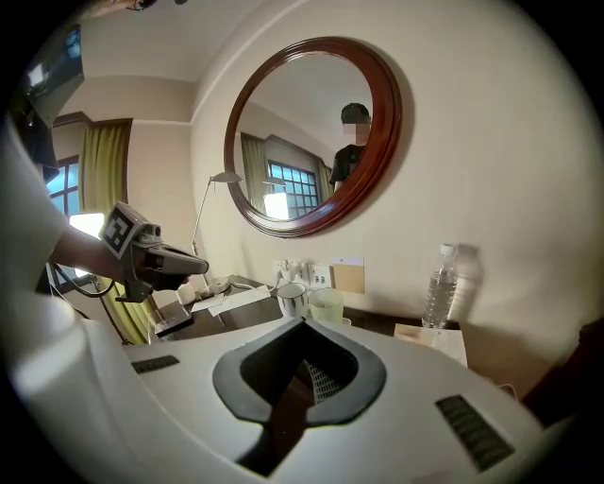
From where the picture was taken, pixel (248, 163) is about 57.4 cm away.
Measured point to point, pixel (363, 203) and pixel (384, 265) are 17.4 cm apart.
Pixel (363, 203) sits 34.9 cm from the camera.
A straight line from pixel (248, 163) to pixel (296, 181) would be 31.1 cm long.
